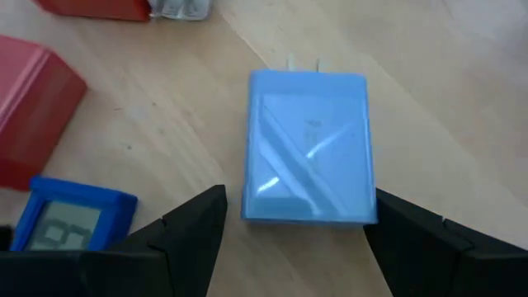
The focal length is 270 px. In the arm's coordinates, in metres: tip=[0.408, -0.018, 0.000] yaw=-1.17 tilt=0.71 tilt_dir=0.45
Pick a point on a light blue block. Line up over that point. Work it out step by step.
Light blue block: at (309, 148)
Spot straight below the gripper: (290, 193)
Error right in the image ≈ 0.006 m
Error up in the image ≈ 0.009 m
Image right, in the arm's axes = (cos(yaw), sin(yaw)) = (cos(-1.17), sin(-1.17)) = (0.390, -0.921)
Image up, in the arm's axes = (-sin(yaw), cos(yaw)) = (0.921, 0.390)
Move = error right * image right + error up * image up = 0.006 * (0.390, -0.921) + 0.009 * (0.921, 0.390) = (0.011, -0.002) m
Target = tip + move = (0.408, -0.018) + (0.011, -0.002) = (0.419, -0.020) m
Length of the move = sqrt(0.011^2 + (-0.002)^2) = 0.011 m
Already lined up (within 0.02 m)? 0.011 < 0.02, so yes
